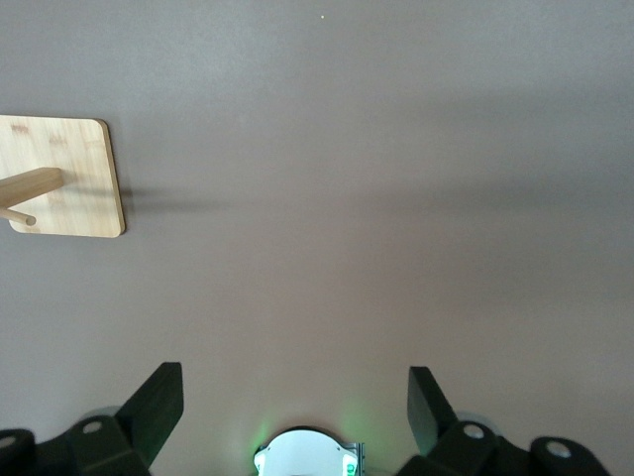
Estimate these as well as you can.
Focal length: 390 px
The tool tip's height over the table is 366 millimeters.
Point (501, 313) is 0 millimeters above the table.
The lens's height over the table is 491 millimeters.
